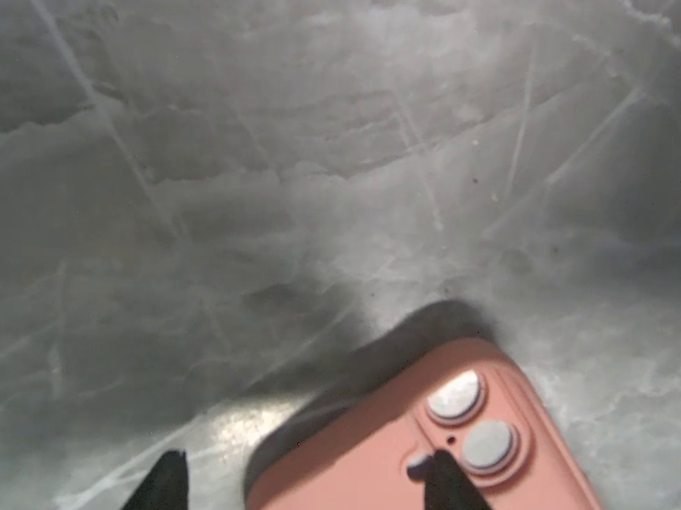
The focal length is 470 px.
> What is the full left/right, up/down, forward/back move of the jaws toward the phone case at (334, 505) in cm?
0.7 cm right; 2.3 cm down; 1.0 cm forward
